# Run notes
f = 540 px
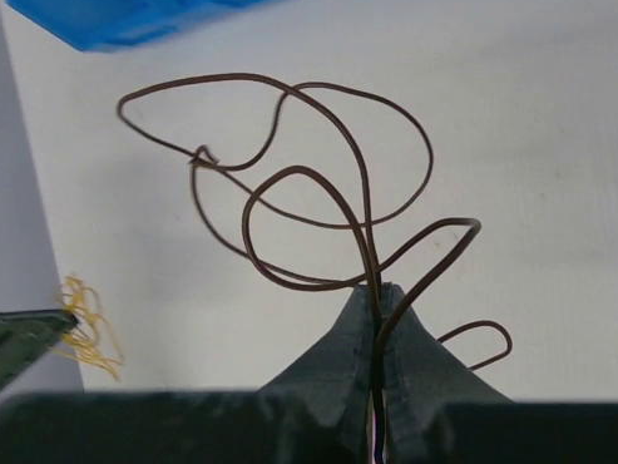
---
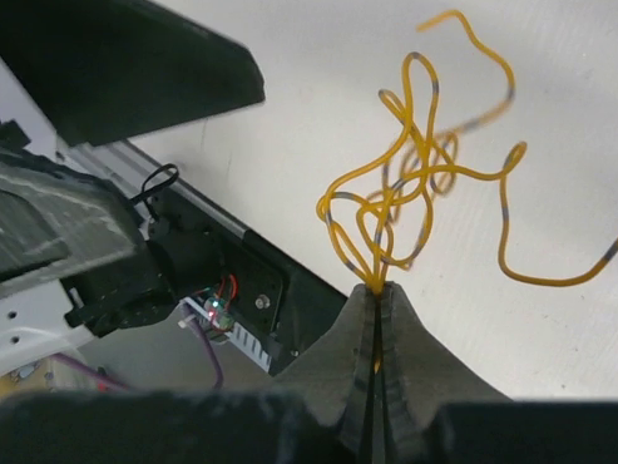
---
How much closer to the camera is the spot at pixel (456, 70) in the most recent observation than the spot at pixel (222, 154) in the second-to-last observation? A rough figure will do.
181 mm
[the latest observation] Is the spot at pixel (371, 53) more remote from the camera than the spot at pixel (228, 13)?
No
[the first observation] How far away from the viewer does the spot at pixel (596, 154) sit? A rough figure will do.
305 mm
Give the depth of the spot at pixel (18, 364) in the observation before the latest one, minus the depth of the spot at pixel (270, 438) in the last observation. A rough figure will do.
349 mm
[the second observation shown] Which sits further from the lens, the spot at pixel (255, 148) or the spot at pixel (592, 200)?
The spot at pixel (255, 148)
